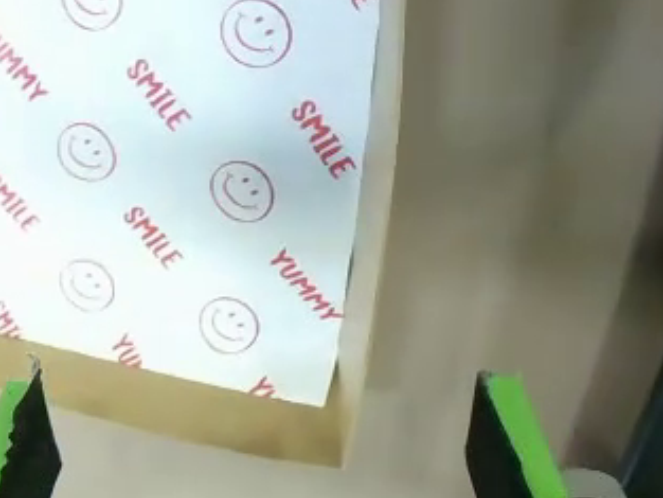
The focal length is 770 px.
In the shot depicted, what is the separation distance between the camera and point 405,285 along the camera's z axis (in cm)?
20.9

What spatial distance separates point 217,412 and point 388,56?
0.113 metres

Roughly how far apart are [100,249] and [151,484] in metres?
0.103

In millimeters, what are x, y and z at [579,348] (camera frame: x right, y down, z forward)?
(70, 29, 209)

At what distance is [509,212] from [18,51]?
13.8 centimetres

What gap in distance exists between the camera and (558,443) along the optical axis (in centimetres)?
22.8

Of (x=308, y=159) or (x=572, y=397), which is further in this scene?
(x=572, y=397)

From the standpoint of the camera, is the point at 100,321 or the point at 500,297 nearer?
the point at 500,297

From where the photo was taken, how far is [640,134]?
0.177m

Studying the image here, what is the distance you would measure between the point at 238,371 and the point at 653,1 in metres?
0.153

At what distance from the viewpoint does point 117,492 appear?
27.9cm

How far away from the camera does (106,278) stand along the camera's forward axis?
8.82 inches

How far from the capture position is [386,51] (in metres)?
0.171

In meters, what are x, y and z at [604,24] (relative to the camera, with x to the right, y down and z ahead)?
(0.064, -0.050, 0.166)

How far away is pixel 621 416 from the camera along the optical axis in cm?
21.9

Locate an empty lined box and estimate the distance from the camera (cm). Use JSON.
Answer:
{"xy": [149, 132], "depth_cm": 19.8}

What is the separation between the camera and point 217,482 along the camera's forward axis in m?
0.264
